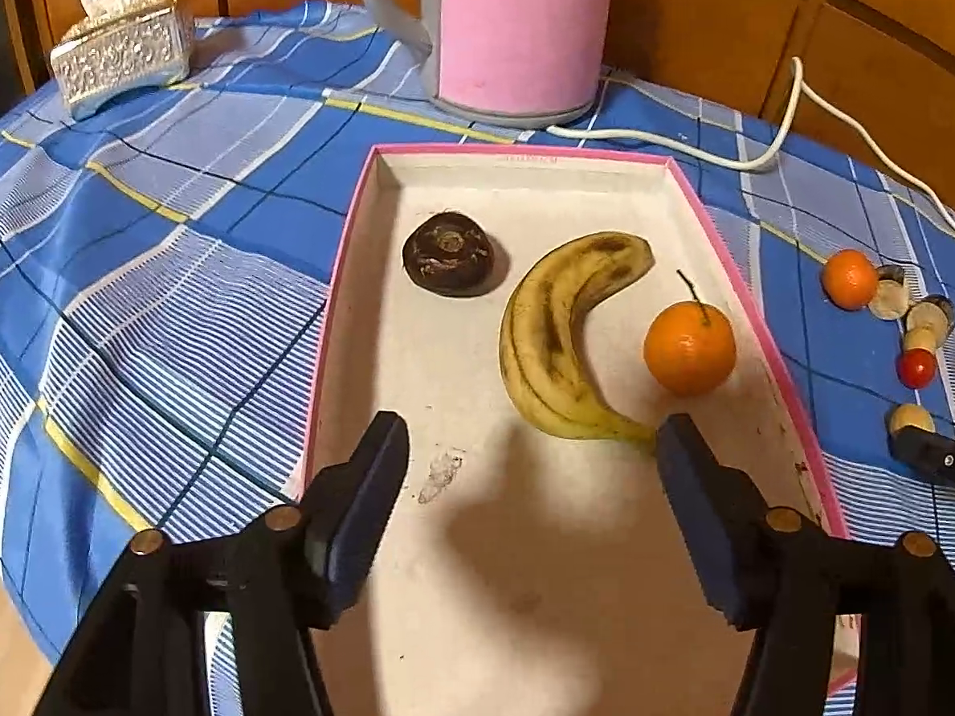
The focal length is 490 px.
Q1. Need the farther of the dark wrinkled fruit and the orange from the camera.
A: the orange B: the dark wrinkled fruit
A1. B: the dark wrinkled fruit

Q2. Would the orange go between two walls 2 cm apart?
A: No B: Yes
A2. A: No

Q3. Find the real distance, not the image one, between the dark wrinkled fruit located at [447, 254] and the orange located at [687, 345].
A: 6 cm B: 11 cm
A3. B: 11 cm

Q4. From this vantage point, how far off is the banana?
A: 58 cm B: 100 cm C: 34 cm D: 20 cm
A4. D: 20 cm

Q5. Quick check: width of the dark wrinkled fruit?
A: 4 cm B: 8 cm
A5. A: 4 cm

